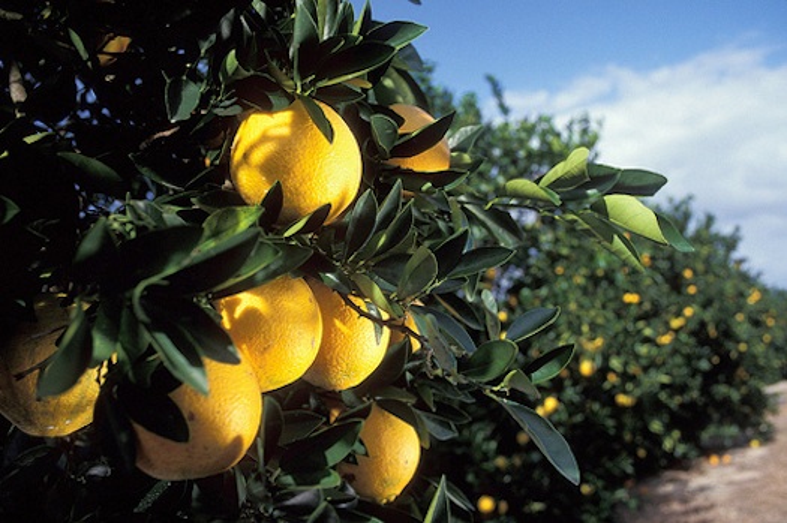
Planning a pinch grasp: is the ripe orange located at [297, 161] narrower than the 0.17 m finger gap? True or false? true
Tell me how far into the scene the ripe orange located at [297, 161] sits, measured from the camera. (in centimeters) 69.5 cm
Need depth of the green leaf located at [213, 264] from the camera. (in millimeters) 573 mm
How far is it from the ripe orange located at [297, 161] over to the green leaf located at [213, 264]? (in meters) 0.142 m
